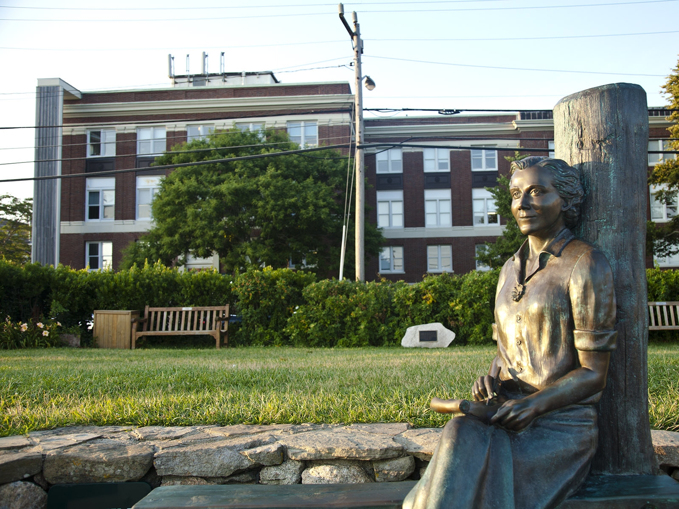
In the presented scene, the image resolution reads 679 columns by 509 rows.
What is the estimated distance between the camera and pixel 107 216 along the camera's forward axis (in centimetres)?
3384

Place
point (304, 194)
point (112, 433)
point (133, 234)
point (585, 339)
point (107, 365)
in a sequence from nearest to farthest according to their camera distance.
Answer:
point (585, 339) → point (112, 433) → point (107, 365) → point (304, 194) → point (133, 234)

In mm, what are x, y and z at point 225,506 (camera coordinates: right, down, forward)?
(-477, 1050, 2205)

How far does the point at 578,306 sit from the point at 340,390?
3481 millimetres

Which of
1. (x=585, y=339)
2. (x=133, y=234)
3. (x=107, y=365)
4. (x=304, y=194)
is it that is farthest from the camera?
(x=133, y=234)

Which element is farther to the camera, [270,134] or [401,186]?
[401,186]

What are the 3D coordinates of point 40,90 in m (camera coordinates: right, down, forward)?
(-17.67, -9.73, 31.30)

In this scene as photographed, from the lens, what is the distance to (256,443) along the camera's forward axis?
3.38 meters

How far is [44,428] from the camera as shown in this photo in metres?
3.90

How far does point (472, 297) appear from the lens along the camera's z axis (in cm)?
1239

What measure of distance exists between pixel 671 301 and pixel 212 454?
1285cm

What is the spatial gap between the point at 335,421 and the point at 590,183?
8.07 feet

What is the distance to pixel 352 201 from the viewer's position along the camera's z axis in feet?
97.2

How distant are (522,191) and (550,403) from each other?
89cm

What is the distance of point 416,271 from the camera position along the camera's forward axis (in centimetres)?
3516

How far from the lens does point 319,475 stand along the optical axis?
321cm

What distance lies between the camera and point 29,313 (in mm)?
13219

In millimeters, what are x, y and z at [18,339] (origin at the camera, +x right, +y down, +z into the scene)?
(-7180, 1910, 11812)

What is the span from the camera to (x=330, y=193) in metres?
28.0

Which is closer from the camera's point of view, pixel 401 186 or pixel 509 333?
pixel 509 333

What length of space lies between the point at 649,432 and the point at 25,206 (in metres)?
42.2

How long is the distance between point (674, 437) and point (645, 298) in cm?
145

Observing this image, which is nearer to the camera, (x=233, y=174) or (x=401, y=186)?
(x=233, y=174)
